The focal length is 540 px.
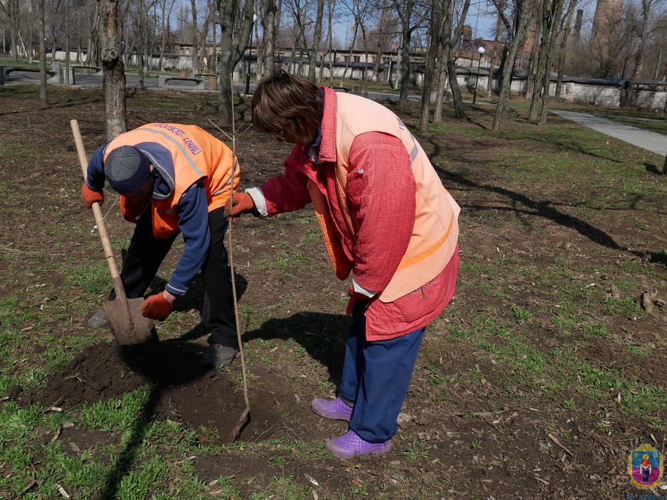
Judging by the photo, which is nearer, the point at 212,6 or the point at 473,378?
the point at 473,378

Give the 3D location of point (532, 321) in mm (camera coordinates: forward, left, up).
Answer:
(4164, -1543, -552)

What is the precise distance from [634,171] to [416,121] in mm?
7860

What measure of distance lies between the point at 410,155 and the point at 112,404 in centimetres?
196

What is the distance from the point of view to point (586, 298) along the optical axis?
462 centimetres

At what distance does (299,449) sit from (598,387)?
6.39ft

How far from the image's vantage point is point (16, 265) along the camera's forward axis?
4.45 metres

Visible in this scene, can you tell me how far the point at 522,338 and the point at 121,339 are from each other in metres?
2.71

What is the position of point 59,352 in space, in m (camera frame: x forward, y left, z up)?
(3.24, 1.65, -0.62)

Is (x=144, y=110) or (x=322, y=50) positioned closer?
(x=144, y=110)

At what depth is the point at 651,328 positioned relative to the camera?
4.11 meters

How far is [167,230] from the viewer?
3043 mm

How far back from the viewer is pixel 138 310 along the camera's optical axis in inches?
119

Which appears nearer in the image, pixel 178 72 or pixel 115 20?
pixel 115 20

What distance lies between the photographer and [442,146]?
12484 millimetres

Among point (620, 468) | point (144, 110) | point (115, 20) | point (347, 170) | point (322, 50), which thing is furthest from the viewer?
point (322, 50)

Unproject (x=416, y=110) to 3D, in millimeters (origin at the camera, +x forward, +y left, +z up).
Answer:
(20469, -3150, 5339)

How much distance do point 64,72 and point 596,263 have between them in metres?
18.9

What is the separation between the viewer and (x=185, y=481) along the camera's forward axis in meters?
2.36

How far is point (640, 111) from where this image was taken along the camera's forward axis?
3098 centimetres

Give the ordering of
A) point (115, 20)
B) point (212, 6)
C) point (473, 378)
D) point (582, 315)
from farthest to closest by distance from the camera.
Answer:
point (212, 6)
point (115, 20)
point (582, 315)
point (473, 378)

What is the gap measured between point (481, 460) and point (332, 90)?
1921 mm

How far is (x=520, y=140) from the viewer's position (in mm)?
14320
